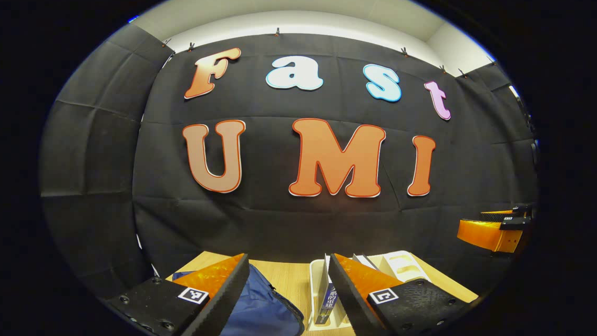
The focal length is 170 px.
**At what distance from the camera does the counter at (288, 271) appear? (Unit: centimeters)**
61

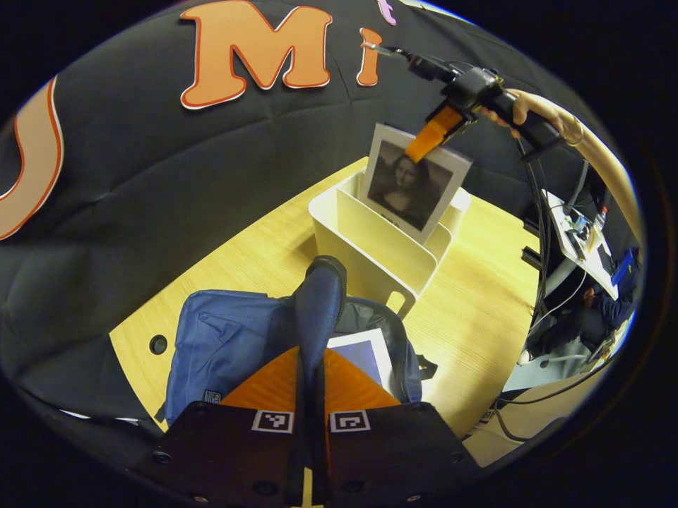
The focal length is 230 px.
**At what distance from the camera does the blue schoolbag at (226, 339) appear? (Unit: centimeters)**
29

